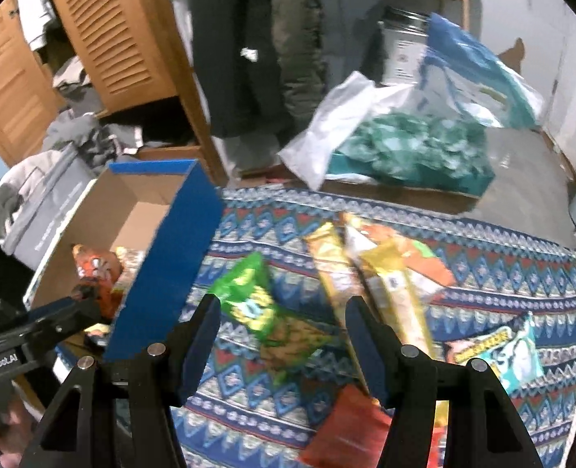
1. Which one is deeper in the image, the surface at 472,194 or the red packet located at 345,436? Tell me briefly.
I'd go with the surface at 472,194.
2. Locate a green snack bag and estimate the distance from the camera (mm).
251,300, 236 millimeters
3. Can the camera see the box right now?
yes
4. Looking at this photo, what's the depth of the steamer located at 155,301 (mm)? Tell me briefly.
I don't see the steamer anywhere in the frame.
